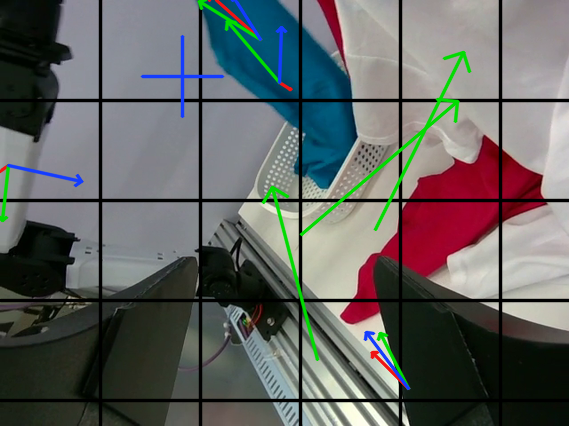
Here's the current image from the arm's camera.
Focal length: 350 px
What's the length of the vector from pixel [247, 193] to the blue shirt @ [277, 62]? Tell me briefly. Around 18.4 in, point to point.
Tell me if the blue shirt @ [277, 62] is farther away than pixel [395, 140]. yes
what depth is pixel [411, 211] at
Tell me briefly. The camera is 19.3 in from pixel [411, 211].
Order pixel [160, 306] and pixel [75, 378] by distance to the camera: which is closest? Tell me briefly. Pixel [75, 378] is closer to the camera.
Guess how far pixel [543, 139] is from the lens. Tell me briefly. Its depth is about 12.1 in.
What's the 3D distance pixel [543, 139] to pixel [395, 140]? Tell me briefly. About 5.5 in apart.
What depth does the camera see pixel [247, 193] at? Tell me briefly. Close to 36.7 in.
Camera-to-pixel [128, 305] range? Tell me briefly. Roughly 3.6 in.
